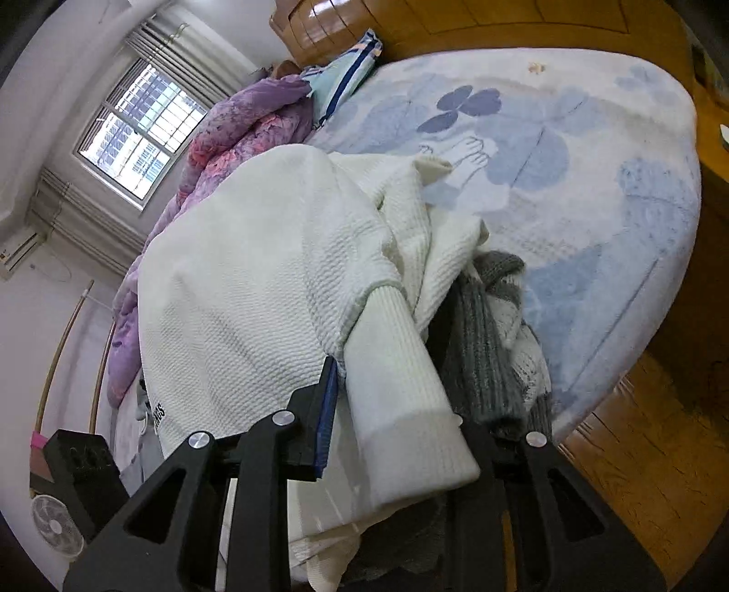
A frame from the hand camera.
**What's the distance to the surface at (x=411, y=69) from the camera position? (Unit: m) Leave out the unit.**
0.561

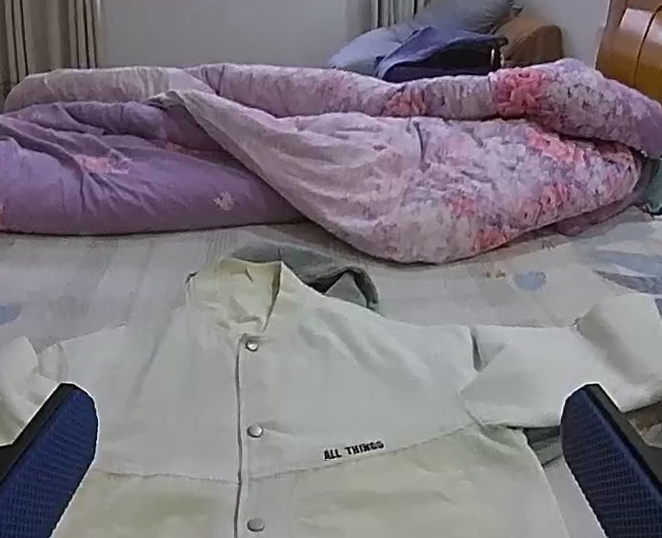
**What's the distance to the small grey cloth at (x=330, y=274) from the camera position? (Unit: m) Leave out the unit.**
0.861

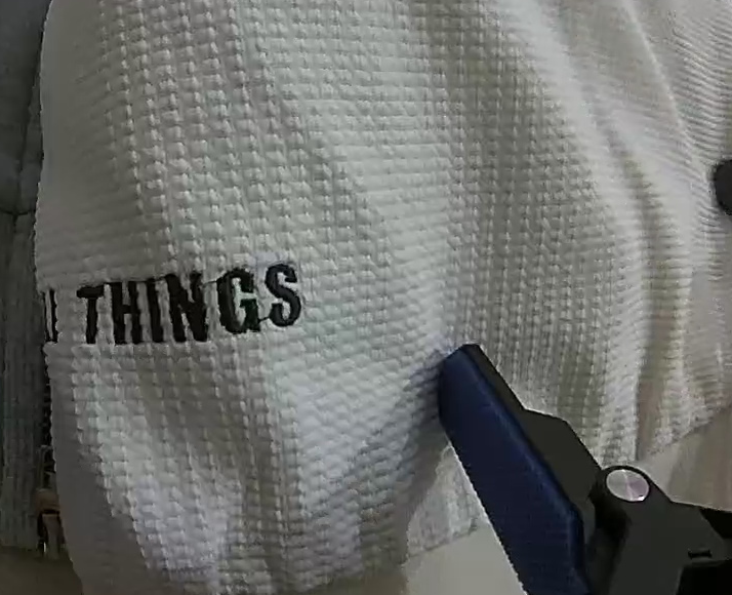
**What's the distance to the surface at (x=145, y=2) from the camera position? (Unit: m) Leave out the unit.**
0.090

